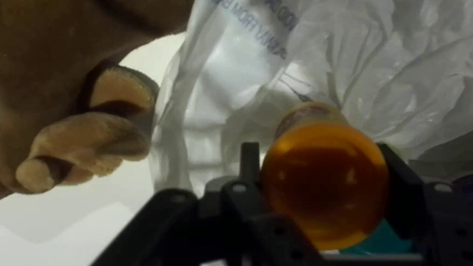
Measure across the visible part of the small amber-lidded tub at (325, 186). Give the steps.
Physical size ≈ 4.7 cm
Edges: (280, 136), (377, 224)
Size in the image = √((377 − 280)² + (224 − 136)²) = 131 px
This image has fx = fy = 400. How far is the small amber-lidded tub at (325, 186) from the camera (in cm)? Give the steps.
Depth = focal length × physical size ÷ size in the image = 400 × 4.7 ÷ 131 = 14.4 cm
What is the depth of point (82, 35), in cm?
16.6
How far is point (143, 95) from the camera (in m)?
0.208
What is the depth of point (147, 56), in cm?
21.8
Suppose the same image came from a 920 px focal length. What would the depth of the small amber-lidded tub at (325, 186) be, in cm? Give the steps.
Depth = focal length × physical size ÷ size in the image = 920 × 4.7 ÷ 131 = 33.0 cm
